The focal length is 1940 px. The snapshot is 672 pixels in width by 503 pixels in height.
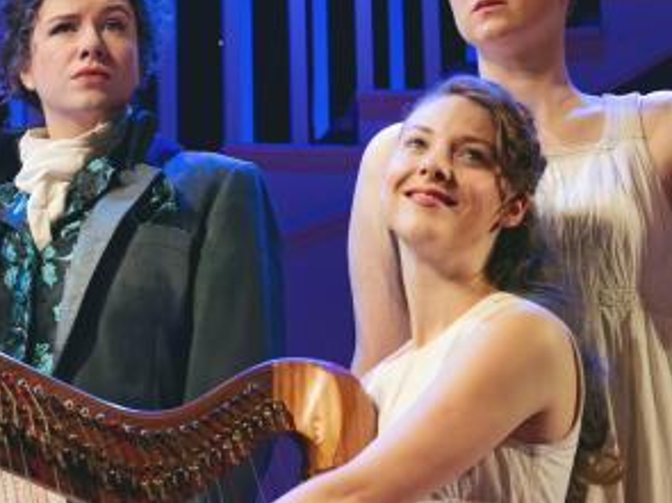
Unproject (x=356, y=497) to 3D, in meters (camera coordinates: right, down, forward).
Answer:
(0.02, 0.23, 1.82)

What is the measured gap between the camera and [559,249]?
242 centimetres

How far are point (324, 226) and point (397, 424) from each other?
273 cm

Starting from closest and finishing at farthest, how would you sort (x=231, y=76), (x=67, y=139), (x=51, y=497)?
(x=51, y=497) < (x=67, y=139) < (x=231, y=76)

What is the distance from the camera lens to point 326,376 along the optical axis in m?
1.93

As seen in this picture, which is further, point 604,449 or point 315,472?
point 604,449

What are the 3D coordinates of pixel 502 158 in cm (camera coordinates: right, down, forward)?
(18, -10, 217)

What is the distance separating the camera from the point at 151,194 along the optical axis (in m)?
2.65

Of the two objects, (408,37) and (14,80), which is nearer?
(14,80)

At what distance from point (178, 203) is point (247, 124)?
221 centimetres

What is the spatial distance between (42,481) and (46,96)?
3.55ft

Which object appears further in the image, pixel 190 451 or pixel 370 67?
pixel 370 67

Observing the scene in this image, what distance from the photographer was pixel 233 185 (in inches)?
106

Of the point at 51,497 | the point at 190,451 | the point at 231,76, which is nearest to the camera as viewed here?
the point at 190,451

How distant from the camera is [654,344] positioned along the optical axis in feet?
7.86

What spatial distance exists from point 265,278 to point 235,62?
2.34 m

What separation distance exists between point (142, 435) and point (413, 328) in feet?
1.59

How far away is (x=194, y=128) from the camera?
6.49 m

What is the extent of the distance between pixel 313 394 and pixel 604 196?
2.10ft

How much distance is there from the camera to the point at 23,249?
266cm

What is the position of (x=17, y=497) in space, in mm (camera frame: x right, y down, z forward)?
(-368, 284, 2222)

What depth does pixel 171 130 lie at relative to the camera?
15.7 feet

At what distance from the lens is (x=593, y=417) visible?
7.38 ft
